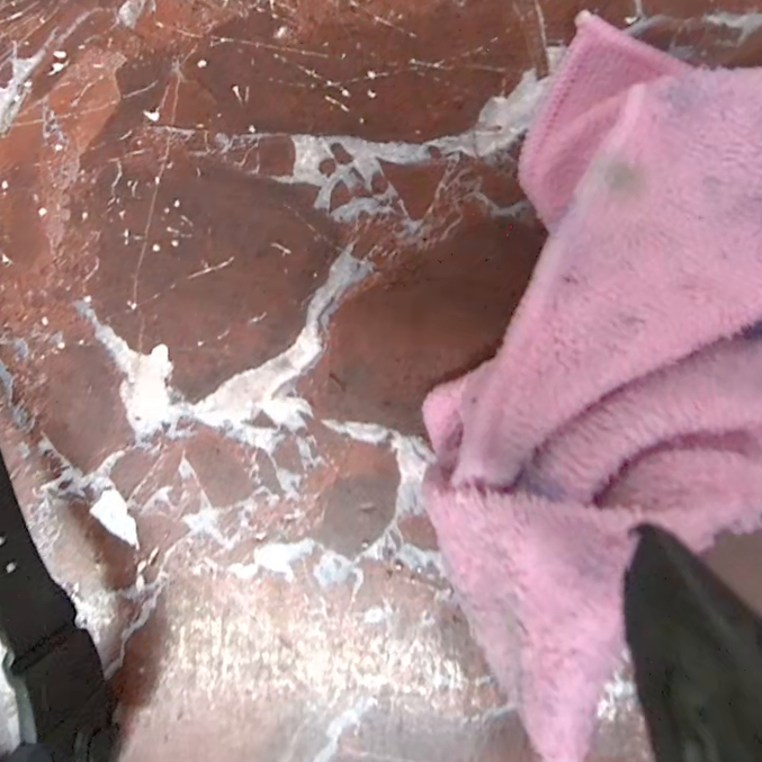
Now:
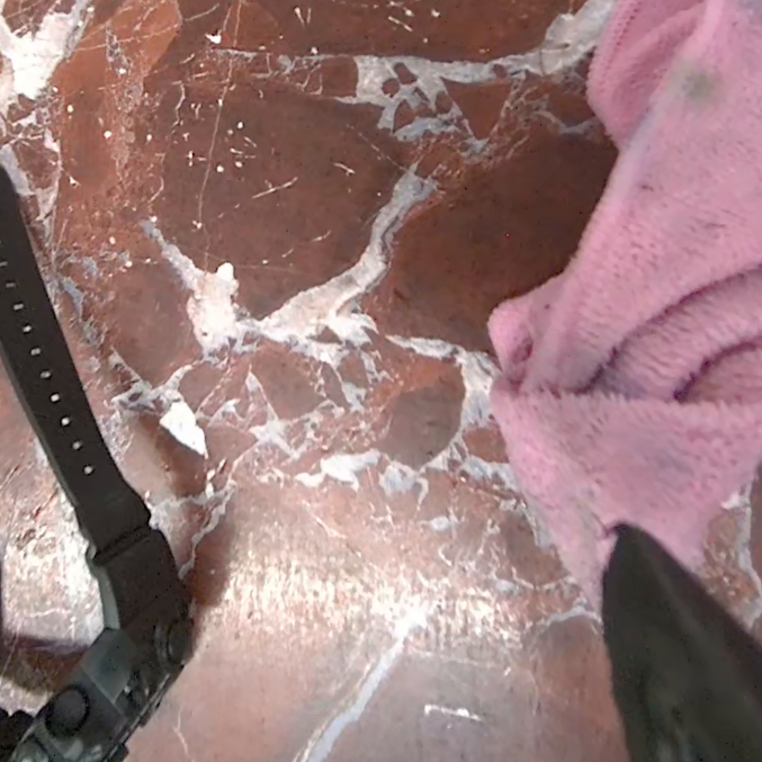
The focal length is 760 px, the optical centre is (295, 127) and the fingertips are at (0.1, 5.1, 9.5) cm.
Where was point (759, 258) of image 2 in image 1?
[678, 353]
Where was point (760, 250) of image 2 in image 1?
[679, 345]
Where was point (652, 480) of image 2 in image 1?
[571, 588]
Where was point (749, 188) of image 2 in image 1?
[669, 280]
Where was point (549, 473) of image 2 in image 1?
[476, 572]
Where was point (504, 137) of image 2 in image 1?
[439, 219]
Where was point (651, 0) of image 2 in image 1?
[579, 85]
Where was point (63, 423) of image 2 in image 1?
out of view
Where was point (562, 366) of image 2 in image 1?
[487, 463]
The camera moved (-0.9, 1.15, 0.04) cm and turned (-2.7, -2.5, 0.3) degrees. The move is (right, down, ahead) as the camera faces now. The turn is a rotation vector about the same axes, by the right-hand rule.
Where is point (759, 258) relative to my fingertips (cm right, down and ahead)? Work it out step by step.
In image 1: (678, 353)
Lens distortion: small, but non-square pixels can throw off triangulation
Estimated depth ≈ 16.1 cm
Right of the camera ≈ 9.8 cm
Down from the camera ≈ 2.6 cm
From the fingertips = (right, down, depth) − fingertips = (9.8, 2.6, 16.1) − (0.1, 5.1, 9.5) = (9.7, -2.5, 6.6) cm
Is that point where the fingertips would close? no
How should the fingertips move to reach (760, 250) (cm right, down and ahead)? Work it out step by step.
In image 1: (679, 345)
Lens distortion: small, but non-square pixels can throw off triangulation
Estimated depth ≈ 16.1 cm
Right of the camera ≈ 9.9 cm
Down from the camera ≈ 2.4 cm
From the fingertips = (right, down, depth) − fingertips = (9.9, 2.4, 16.1) − (0.1, 5.1, 9.5) = (9.8, -2.7, 6.6) cm
Is that point where the fingertips would close? no
